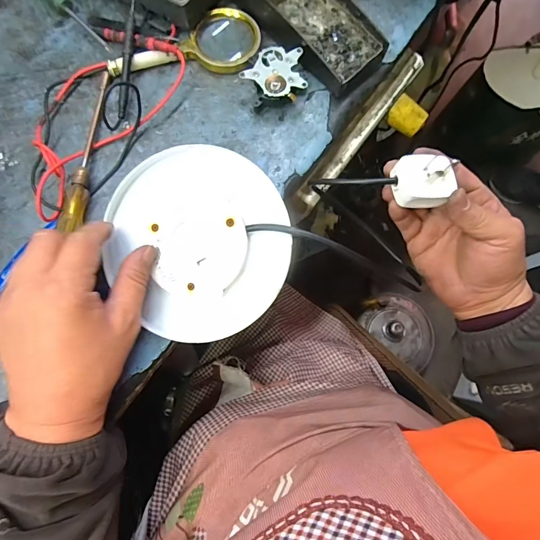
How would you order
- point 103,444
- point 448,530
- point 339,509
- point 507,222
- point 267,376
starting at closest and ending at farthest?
point 448,530, point 339,509, point 103,444, point 507,222, point 267,376

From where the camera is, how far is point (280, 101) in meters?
0.348

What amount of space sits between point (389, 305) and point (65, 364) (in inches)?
34.87

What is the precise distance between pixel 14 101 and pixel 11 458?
330mm

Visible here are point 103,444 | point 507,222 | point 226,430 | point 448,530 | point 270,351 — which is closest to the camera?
point 448,530

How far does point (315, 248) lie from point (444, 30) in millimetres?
685

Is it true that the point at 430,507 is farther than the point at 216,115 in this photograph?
No

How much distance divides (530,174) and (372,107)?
1.007 meters

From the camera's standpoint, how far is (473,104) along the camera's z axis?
105.8 centimetres

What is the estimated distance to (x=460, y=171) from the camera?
345 mm

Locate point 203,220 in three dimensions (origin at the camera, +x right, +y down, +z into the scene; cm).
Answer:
(-5.6, -4.1, 30.6)

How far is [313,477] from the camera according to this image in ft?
0.774

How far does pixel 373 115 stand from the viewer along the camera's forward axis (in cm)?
40.1

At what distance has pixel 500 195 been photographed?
3.967ft

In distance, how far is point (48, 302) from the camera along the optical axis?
22.7 centimetres

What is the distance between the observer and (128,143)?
351 millimetres

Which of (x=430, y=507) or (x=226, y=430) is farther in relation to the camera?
(x=226, y=430)

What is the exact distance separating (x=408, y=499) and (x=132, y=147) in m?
0.354

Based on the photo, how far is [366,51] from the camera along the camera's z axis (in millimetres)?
372

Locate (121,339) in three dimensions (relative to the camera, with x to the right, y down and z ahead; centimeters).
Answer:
(-10.7, 5.0, 26.0)

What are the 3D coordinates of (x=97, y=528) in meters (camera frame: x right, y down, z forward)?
(-0.115, 0.172, 0.239)

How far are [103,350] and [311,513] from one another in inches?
6.49

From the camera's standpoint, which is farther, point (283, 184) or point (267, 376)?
point (267, 376)
